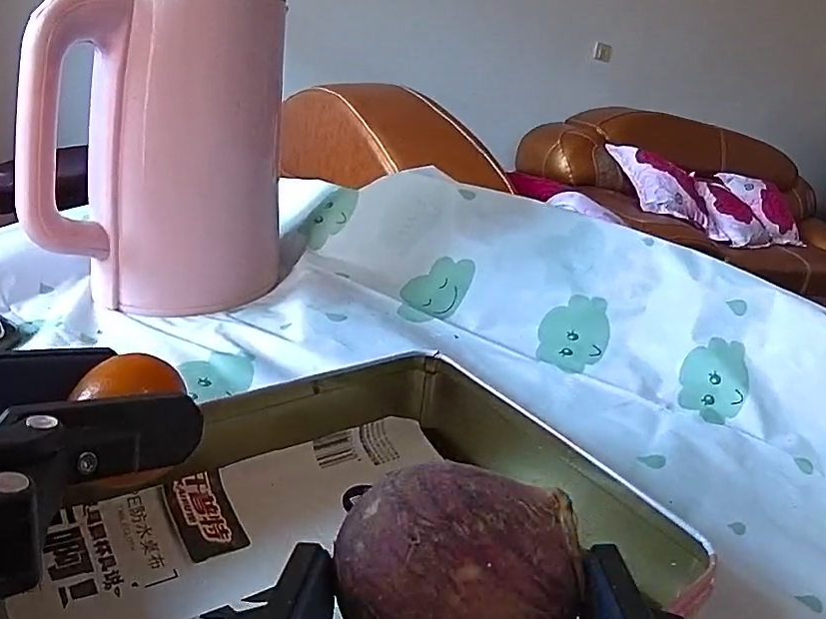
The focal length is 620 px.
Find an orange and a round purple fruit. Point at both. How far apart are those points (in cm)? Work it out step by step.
Orange: at (129, 377), depth ≈ 14.4 cm
Round purple fruit: at (456, 602), depth ≈ 9.7 cm
Offset across the image ≈ 9.3 cm
Depth offset = 14.4 - 9.7 = 4.7 cm
Total distance = sqrt(offset across the image^2 + depth offset^2) = sqrt(9.3^2 + 4.7^2) = 10.4 cm
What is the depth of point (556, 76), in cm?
251.1
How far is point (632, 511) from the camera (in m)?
0.193
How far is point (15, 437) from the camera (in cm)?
9.0
